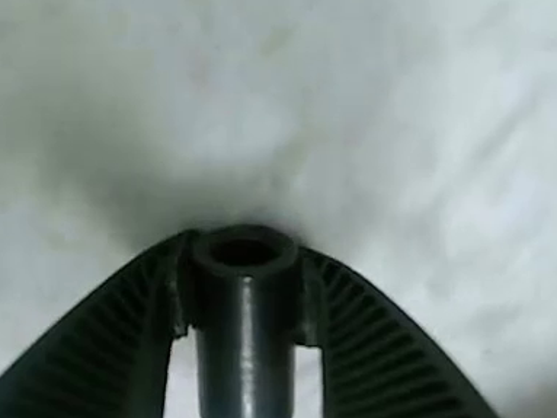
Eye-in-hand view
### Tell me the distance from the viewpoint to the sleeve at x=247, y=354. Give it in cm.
11.1

